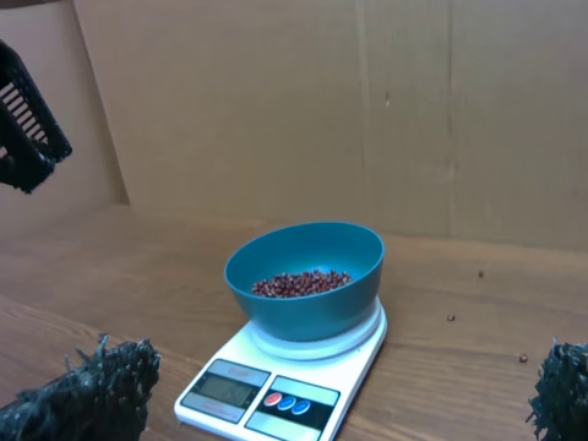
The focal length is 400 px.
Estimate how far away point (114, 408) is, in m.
0.078
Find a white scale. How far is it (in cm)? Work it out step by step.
Pixel: (272, 391)
Opposite edges: (175, 402), (369, 366)
Apparent span = √((369 - 175)² + (402 - 366)²) = 197 px
Actual span ≈ 18.2 cm
Distance from the camera = focal length × actual span / apparent span = 400 × 18.2 / 197 = 37.0 cm
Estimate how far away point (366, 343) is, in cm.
40.2
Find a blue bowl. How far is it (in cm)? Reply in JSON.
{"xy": [321, 245], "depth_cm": 49.8}
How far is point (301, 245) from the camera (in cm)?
49.8
